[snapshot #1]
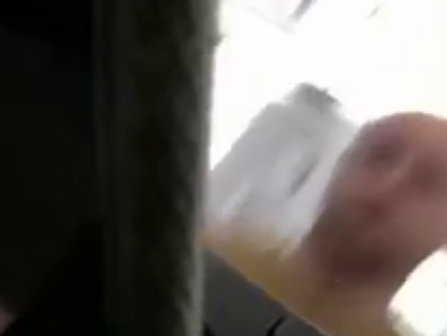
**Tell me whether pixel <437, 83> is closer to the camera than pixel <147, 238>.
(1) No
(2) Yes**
(1) No

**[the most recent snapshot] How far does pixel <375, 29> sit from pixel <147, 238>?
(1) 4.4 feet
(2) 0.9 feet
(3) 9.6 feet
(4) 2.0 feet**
(3) 9.6 feet

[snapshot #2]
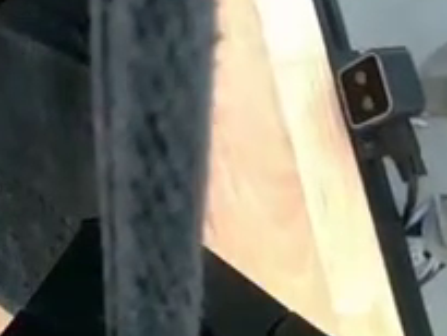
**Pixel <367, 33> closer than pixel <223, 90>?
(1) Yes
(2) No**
(2) No

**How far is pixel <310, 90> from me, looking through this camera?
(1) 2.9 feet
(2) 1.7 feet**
(2) 1.7 feet

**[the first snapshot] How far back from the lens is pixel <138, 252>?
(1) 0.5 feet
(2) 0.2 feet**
(2) 0.2 feet

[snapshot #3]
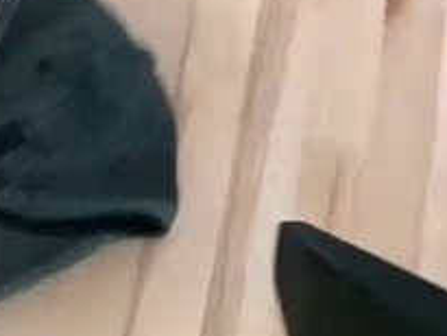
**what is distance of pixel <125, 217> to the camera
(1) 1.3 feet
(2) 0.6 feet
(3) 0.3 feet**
(1) 1.3 feet

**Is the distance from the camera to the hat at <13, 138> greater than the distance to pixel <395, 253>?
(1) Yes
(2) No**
(2) No

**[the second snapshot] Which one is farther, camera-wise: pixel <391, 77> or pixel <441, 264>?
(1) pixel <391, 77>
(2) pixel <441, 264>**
(2) pixel <441, 264>

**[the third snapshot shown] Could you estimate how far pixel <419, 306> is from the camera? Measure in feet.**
0.3 feet

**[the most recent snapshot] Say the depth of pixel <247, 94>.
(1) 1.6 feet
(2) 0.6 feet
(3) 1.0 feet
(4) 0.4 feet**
(1) 1.6 feet

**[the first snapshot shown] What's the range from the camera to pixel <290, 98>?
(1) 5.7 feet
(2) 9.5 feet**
(2) 9.5 feet

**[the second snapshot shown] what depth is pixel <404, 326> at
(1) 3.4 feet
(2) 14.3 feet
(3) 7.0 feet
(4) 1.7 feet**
(4) 1.7 feet

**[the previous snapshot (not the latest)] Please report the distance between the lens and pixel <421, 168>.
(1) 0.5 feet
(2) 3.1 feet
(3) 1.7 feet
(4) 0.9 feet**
(3) 1.7 feet

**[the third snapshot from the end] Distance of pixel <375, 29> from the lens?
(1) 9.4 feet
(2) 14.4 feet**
(1) 9.4 feet

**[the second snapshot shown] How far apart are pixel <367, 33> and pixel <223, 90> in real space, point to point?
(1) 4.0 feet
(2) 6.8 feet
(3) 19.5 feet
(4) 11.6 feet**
(1) 4.0 feet

